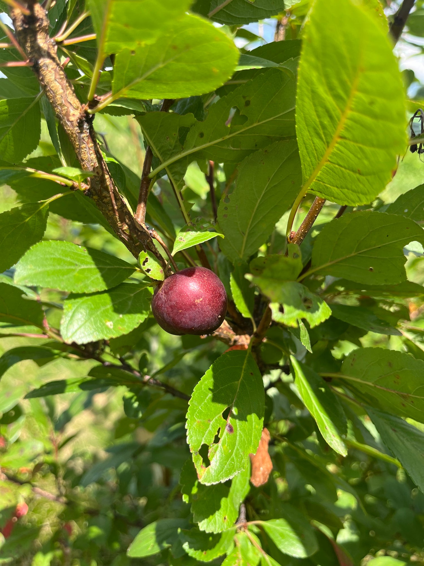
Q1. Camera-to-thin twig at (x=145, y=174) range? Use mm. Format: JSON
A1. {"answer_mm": 193}

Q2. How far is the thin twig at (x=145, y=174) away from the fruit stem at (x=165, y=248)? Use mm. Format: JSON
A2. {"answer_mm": 28}

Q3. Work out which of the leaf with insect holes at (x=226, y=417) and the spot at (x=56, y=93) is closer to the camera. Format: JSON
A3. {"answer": "spot at (x=56, y=93)"}

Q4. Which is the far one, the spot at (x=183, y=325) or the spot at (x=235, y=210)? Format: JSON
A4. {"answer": "spot at (x=235, y=210)"}

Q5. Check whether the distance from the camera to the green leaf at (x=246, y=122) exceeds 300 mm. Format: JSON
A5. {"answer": false}

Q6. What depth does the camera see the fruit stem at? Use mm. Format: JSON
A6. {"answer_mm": 188}

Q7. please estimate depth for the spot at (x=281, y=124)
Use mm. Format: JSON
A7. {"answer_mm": 183}

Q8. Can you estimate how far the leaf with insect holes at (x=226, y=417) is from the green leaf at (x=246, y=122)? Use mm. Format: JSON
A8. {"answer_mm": 102}

